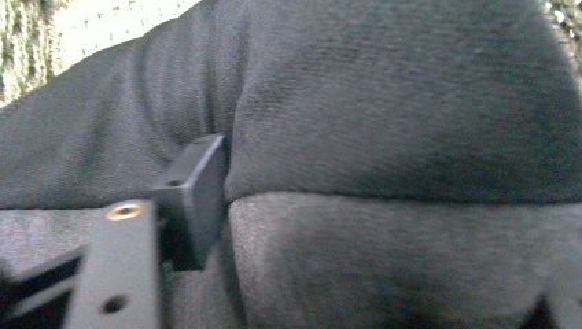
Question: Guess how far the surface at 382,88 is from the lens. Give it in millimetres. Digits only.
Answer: 62

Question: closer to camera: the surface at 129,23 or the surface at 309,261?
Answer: surface at 309,261

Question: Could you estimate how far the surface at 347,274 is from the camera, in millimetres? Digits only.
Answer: 62

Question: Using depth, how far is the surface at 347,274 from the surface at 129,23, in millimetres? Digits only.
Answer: 199

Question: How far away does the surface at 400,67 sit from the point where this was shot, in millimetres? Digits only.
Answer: 61

